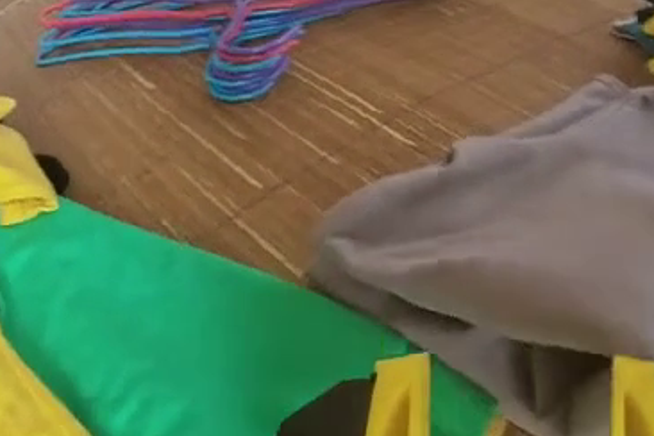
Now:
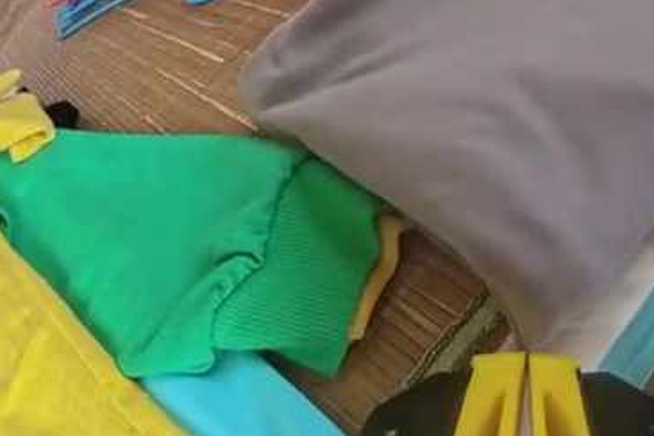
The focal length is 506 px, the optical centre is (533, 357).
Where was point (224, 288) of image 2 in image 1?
out of view
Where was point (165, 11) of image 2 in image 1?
[179, 92]
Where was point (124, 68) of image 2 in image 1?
[126, 143]
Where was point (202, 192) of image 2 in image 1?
[271, 350]
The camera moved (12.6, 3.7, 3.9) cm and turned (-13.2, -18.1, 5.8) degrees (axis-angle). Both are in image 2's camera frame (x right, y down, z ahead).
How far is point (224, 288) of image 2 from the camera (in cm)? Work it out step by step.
Same point in image 1: out of view, so can't triangulate
Depth by eye ≈ 20.4 cm
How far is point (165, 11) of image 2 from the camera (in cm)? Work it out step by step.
Same point in image 1: (179, 92)
Lens distortion: too large to triangulate
Depth by eye ≈ 34.6 cm
